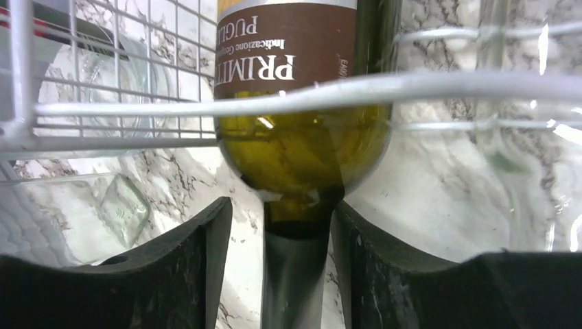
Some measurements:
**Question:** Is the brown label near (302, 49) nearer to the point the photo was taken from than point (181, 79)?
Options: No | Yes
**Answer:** Yes

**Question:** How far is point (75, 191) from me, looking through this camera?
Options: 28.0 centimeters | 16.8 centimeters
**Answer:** 28.0 centimeters

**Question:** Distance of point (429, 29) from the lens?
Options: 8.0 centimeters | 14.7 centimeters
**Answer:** 14.7 centimeters

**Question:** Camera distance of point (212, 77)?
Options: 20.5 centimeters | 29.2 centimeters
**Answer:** 20.5 centimeters

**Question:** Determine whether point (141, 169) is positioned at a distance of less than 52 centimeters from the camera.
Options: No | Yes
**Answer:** Yes

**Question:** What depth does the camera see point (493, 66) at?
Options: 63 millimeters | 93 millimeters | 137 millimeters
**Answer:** 137 millimeters

